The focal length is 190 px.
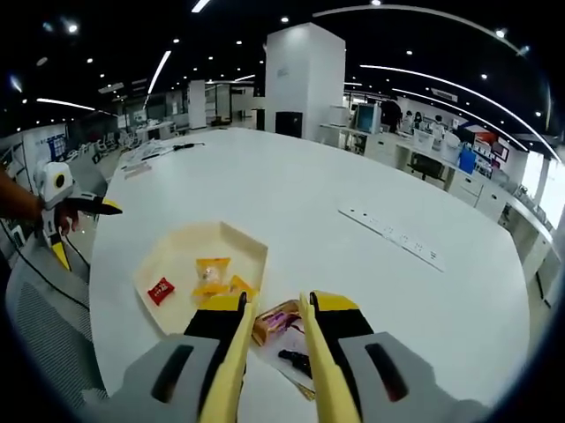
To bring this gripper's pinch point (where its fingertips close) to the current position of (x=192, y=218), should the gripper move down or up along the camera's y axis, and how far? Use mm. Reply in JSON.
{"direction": "up", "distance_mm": 40}

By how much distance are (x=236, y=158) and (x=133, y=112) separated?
22.059 feet

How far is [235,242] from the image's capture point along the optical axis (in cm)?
31.9

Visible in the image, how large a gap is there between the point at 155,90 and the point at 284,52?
16.806 feet

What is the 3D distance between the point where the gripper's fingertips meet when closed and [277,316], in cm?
10.1

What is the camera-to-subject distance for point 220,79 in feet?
17.542

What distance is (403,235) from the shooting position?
1.195 feet

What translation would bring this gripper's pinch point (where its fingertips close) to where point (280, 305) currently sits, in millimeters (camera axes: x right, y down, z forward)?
(-11, 64, 91)

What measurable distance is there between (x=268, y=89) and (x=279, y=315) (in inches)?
141.11

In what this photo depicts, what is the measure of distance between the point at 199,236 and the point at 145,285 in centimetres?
13.9

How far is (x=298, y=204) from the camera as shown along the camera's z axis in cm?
46.7

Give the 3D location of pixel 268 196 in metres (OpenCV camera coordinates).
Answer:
(-0.029, -0.041, 0.494)

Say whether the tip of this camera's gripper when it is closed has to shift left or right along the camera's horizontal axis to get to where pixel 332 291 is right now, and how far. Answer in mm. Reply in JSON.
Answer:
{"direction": "right", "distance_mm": 67}

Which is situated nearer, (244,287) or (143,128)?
(244,287)

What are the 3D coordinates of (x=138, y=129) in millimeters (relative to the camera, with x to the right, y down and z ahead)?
(-4139, -2420, 3897)

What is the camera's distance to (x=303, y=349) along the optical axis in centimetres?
16.5

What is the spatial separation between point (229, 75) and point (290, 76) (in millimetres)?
4411

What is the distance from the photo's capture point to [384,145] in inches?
74.82

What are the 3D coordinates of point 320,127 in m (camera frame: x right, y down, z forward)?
(0.670, -1.418, 2.828)

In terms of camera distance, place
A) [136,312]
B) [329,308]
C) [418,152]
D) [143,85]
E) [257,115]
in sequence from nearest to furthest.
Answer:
[329,308]
[136,312]
[418,152]
[257,115]
[143,85]

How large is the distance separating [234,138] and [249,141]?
0.163 metres

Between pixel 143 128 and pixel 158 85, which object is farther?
pixel 158 85

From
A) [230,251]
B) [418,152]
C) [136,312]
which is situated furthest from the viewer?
[418,152]

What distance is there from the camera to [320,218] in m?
0.417

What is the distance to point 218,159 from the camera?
2.536ft

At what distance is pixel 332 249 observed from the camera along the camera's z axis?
33.0cm

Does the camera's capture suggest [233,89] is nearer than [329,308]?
No
